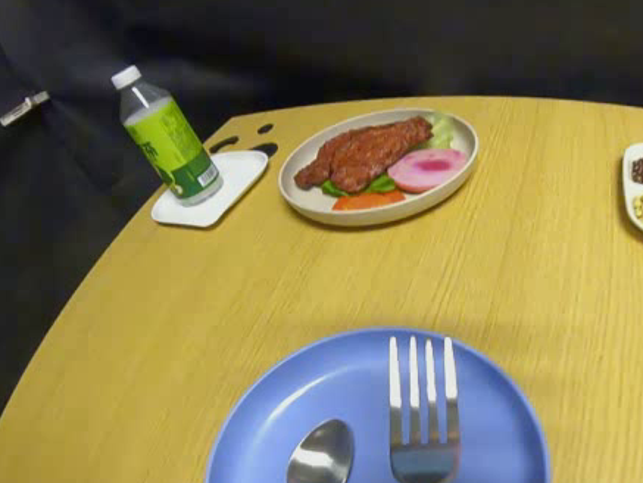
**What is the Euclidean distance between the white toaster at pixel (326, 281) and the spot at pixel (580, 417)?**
no white toaster visible

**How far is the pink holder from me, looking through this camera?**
no pink holder visible

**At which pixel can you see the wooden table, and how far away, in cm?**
(624, 349), 26.2 cm

